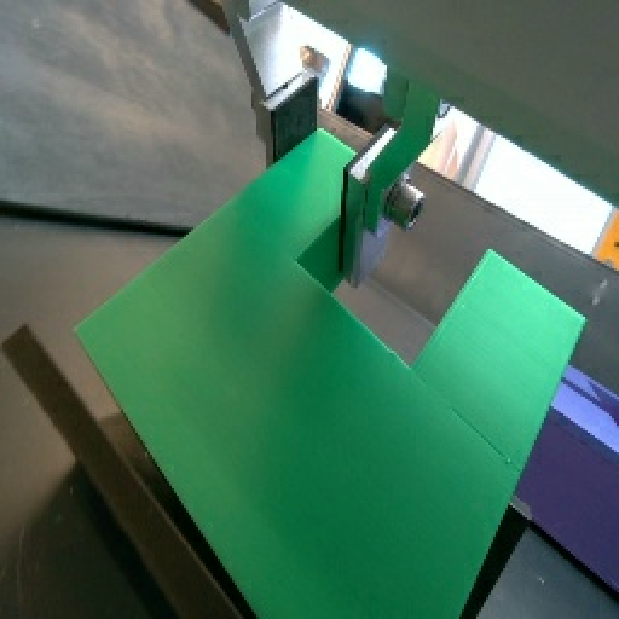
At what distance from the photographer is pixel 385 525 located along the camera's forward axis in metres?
0.08

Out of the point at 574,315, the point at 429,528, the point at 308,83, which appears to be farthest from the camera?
the point at 308,83

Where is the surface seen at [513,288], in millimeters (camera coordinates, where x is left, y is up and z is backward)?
(-62, 4, -110)

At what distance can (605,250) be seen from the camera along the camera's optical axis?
0.49 meters

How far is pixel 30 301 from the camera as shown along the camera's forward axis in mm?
168

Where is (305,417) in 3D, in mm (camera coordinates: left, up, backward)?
(-1, -20, -92)

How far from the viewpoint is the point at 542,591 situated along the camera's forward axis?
0.580 ft

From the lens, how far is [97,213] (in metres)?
0.26

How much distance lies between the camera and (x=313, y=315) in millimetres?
105

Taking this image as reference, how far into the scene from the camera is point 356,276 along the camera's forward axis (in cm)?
13.6

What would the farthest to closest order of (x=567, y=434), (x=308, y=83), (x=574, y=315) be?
(x=567, y=434), (x=308, y=83), (x=574, y=315)

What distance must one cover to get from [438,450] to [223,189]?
1.100 feet

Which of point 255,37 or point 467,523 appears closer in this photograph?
point 467,523

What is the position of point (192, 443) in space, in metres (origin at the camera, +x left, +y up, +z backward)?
(0.026, -0.024, -0.089)

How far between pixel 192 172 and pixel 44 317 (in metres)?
0.21

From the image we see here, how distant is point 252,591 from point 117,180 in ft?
0.86

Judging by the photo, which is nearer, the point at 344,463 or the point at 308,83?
the point at 344,463

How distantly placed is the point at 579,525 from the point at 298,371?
0.659 feet

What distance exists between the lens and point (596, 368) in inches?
17.53

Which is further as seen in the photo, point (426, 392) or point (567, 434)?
point (567, 434)

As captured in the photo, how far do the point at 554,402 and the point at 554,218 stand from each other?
1.357 feet

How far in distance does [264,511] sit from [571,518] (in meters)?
0.21

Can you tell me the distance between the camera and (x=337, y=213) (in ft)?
0.41
